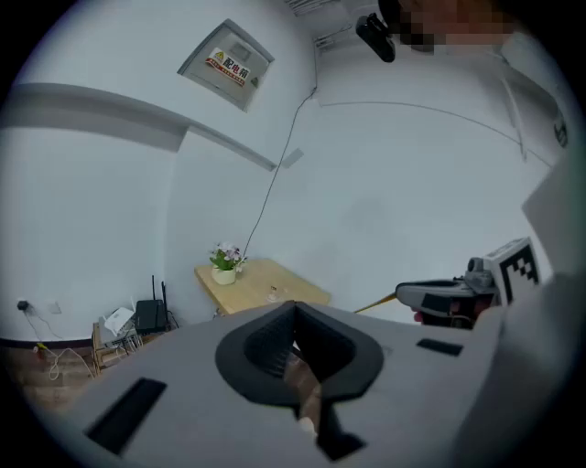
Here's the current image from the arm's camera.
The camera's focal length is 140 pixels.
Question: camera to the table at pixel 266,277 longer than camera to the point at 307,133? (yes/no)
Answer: no

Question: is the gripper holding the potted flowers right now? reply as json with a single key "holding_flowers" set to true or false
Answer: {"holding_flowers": false}

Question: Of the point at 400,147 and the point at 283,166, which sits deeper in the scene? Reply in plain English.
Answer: The point at 283,166.

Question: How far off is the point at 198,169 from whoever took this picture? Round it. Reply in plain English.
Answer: Depth: 61 cm.

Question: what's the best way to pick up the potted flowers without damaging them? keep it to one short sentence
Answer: grip it gently by the pot and keep it upright, staying clear of the petals and leaves.

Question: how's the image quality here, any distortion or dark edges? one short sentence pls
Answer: it's a bit soft, with strong fisheye distortion and dark corners.

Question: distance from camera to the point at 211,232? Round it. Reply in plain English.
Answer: Looks like 80 cm.

